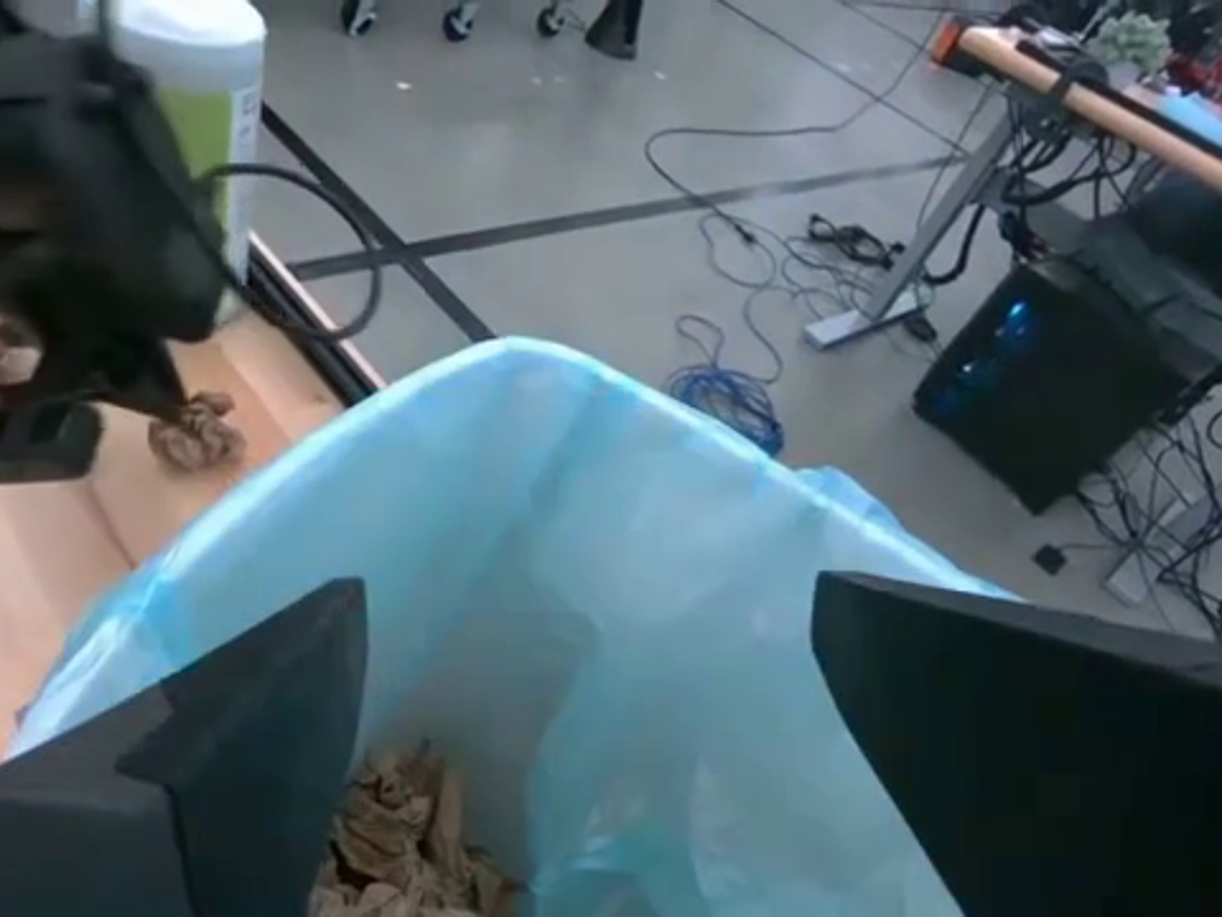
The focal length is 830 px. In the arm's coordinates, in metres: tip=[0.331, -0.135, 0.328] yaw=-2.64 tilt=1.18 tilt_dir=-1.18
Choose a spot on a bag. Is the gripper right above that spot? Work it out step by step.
Bag: at (635, 510)
Going straight down, the gripper lands: below the picture
Offset right in the picture ≈ 0.045 m
Offset up in the picture ≈ 0.095 m
Picture right, in the arm's axes = (cos(yaw), sin(yaw)) = (cos(-2.64), sin(-2.64)) = (-0.877, -0.481)
Picture up, in the arm's axes = (-sin(yaw), cos(yaw)) = (0.481, -0.877)
Move = offset right × picture right + offset up × picture up = 0.045 × (-0.877, -0.481) + 0.095 × (0.481, -0.877) = (0.006, -0.105) m
Target = tip + move = (0.331, -0.135) + (0.006, -0.105) = (0.337, -0.240) m
Distance to move = √(0.006² + (-0.105)²) = 0.105 m
Lined up (within 0.02 m)? 0.105 ≥ 0.02, so no
